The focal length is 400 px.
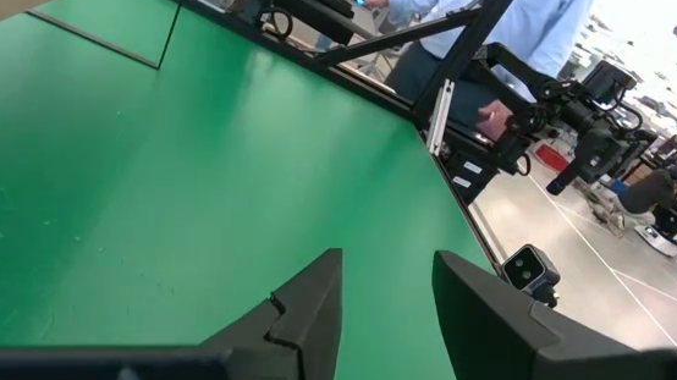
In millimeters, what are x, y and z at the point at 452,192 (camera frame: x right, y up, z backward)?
(176, -4, -601)

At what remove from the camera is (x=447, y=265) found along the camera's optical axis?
0.300ft

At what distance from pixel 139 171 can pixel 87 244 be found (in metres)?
0.084

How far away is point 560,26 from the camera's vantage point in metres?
0.953

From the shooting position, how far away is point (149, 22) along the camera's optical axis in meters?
0.523

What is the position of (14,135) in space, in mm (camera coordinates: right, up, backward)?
(-222, 38, -278)

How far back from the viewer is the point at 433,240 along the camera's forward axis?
1.496 ft

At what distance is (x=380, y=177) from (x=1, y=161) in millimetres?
374

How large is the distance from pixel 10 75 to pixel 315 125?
31.9 centimetres

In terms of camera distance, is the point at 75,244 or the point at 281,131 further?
the point at 281,131

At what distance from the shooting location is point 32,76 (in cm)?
33.3

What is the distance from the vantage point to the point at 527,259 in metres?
0.433

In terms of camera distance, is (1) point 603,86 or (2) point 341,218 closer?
(2) point 341,218

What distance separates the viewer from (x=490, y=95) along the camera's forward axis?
2.744 ft

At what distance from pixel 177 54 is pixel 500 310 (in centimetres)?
52.4

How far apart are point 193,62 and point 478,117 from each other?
60.7cm

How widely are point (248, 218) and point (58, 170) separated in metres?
0.134

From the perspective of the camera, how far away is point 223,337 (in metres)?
0.062

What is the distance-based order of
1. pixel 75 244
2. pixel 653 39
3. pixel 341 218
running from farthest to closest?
pixel 653 39 → pixel 341 218 → pixel 75 244

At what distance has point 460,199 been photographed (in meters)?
0.589

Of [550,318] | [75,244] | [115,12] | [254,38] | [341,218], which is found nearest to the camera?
[550,318]

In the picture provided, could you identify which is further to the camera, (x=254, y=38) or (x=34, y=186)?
(x=254, y=38)

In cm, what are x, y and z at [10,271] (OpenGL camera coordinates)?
(-16.9, -4.2, -20.8)
